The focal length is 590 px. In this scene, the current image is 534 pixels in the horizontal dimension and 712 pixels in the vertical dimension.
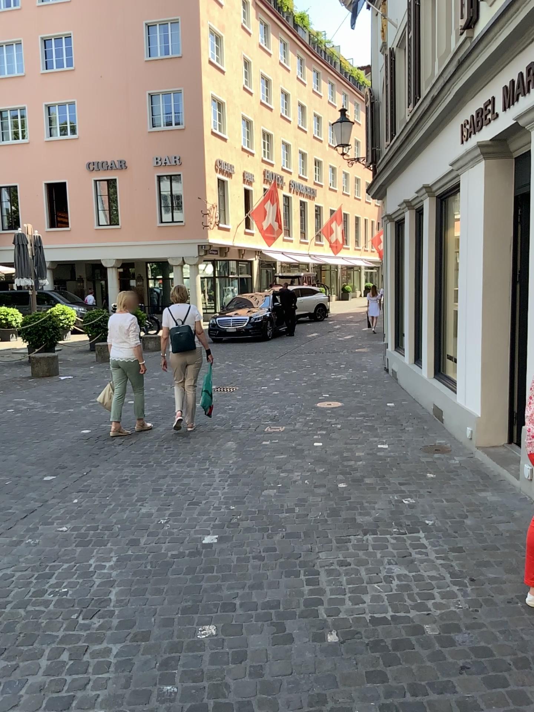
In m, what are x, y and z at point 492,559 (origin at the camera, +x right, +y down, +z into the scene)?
(1.24, 1.14, 3.30)

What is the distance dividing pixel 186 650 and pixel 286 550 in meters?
1.03

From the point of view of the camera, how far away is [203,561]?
3.44 m

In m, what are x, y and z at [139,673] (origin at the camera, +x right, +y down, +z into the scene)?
(-0.54, 1.33, 2.48)

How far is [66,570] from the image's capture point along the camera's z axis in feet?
11.2

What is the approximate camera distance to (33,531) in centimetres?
400

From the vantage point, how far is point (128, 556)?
3564mm

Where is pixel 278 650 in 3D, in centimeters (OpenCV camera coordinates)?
(4, 128, 257)

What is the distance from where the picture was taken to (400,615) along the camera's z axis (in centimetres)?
279

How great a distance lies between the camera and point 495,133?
4.50m

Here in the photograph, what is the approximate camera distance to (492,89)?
4.76 m

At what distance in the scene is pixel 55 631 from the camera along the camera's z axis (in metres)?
2.80

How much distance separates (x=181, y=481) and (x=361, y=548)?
188 cm

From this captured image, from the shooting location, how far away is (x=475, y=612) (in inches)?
109
